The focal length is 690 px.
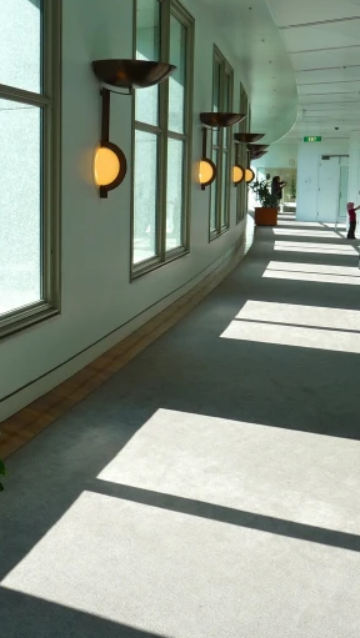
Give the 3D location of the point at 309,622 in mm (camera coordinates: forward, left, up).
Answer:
(2301, -428, -1000)

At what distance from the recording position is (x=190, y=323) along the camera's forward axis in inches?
276

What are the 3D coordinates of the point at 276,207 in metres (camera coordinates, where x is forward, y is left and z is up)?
(22.12, -3.16, 3.64)

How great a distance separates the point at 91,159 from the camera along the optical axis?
5009mm

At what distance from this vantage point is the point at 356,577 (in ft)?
8.39

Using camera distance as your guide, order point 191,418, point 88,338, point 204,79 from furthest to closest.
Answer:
point 204,79 → point 88,338 → point 191,418

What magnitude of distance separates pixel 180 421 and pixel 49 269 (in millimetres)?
1342

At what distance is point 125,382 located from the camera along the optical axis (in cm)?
496

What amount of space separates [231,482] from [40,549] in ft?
3.31

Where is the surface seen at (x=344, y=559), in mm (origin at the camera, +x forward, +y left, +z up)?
(2673, -635, -927)

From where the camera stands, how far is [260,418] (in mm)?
4257

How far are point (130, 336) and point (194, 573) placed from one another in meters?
3.73

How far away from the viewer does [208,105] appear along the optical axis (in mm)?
9151

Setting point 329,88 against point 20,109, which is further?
point 329,88

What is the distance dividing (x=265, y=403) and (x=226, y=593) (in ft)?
7.11

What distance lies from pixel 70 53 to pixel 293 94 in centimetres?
1163

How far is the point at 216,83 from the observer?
9.96 metres

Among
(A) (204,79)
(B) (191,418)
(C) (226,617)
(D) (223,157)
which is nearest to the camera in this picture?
(C) (226,617)

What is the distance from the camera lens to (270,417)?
4.28 m

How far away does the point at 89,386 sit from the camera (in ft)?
15.7

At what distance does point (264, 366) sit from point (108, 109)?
233 cm
